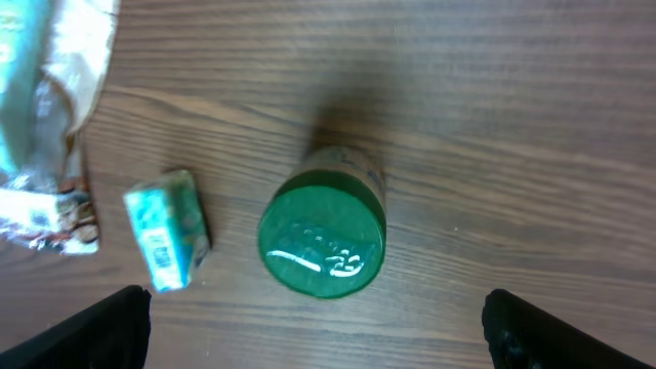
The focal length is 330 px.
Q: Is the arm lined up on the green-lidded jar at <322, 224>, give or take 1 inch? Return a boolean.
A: true
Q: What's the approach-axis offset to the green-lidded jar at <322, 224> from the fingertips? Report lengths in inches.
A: Roughly 2.6 inches ahead of the tips.
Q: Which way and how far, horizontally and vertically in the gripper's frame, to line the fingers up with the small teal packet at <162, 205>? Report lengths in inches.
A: You'd move 4.2 inches to the left and 1.3 inches down.
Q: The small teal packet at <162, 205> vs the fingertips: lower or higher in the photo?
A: In the photo, the small teal packet at <162, 205> appears higher than the fingertips.
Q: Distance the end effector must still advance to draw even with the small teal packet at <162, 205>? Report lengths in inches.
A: 4.7 inches more.
